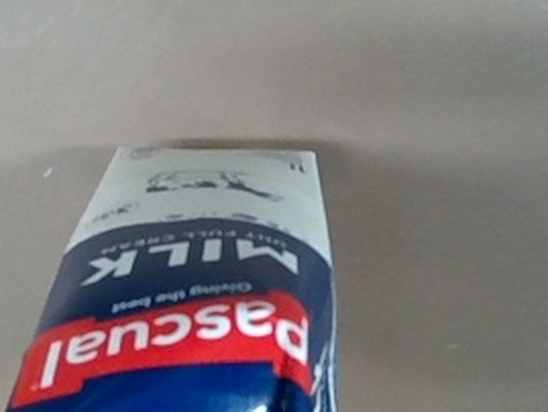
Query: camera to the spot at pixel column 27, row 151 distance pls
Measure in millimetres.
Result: approximately 336 millimetres
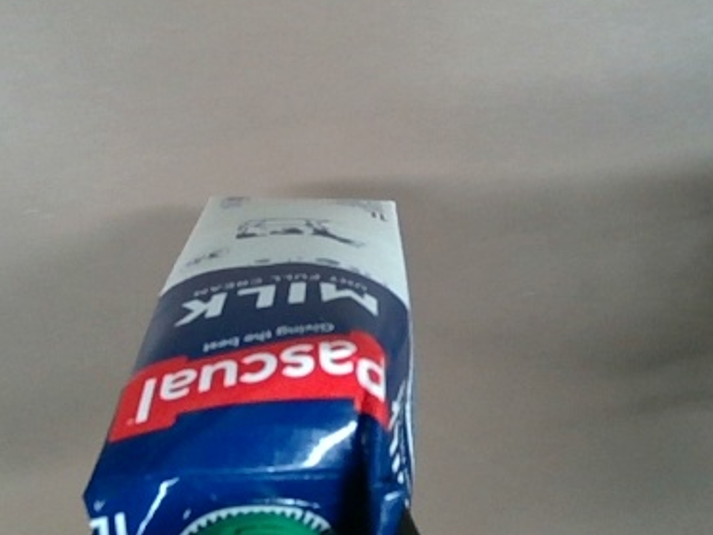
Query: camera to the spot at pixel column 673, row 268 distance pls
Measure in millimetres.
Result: approximately 402 millimetres
